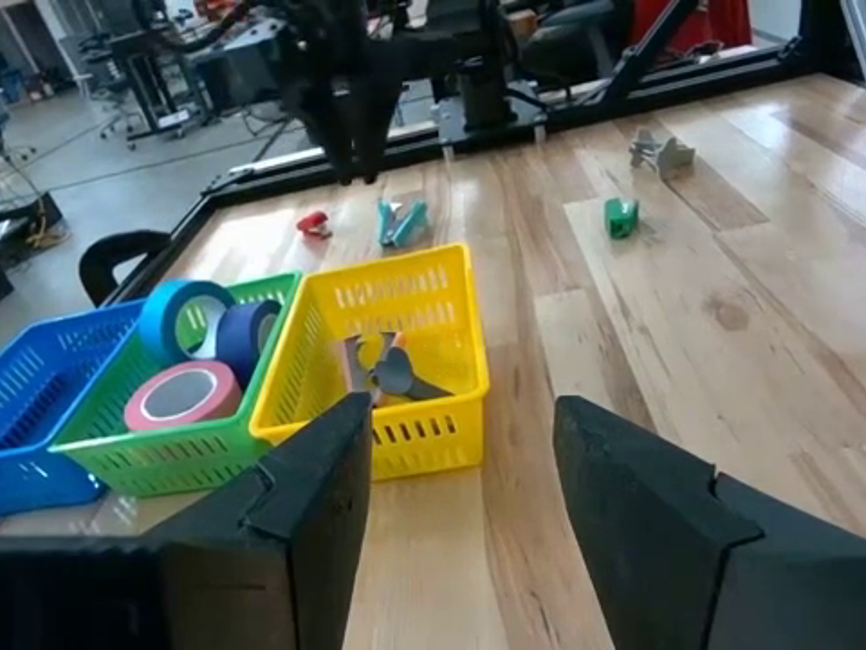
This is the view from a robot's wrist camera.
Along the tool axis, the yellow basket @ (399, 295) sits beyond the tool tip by 27.8 centimeters.
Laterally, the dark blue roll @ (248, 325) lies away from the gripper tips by 11.2 centimeters left.
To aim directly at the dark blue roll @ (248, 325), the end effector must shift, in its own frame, down.
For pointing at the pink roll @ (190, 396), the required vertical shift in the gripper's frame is down.
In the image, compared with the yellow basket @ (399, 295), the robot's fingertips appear lower.
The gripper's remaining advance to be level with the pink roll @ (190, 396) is 19.8 centimeters.
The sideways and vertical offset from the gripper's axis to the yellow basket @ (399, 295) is 2.1 centimeters left and 5.6 centimeters down.
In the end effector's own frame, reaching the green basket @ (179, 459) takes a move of 13.2 centimeters left, 11.1 centimeters down and 16.4 centimeters forward.
